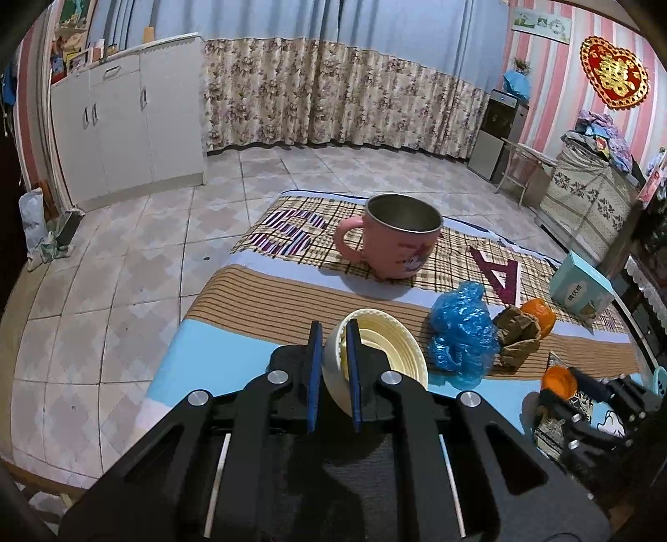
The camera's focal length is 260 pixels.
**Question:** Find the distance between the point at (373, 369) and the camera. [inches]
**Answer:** 3.2 in

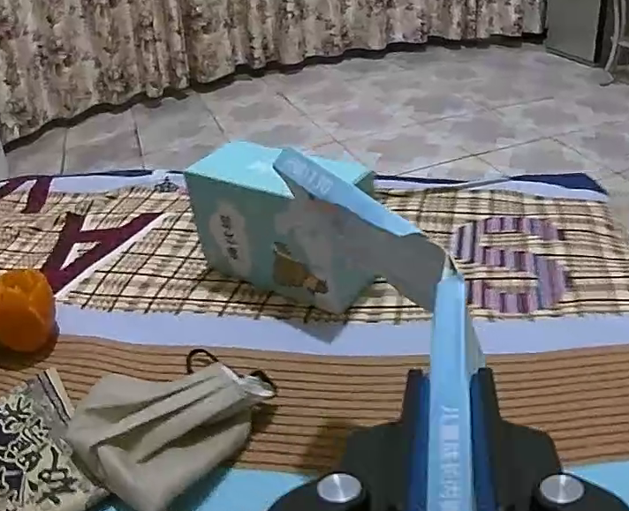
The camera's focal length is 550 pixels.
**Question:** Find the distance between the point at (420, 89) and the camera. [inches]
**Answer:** 81.9 in

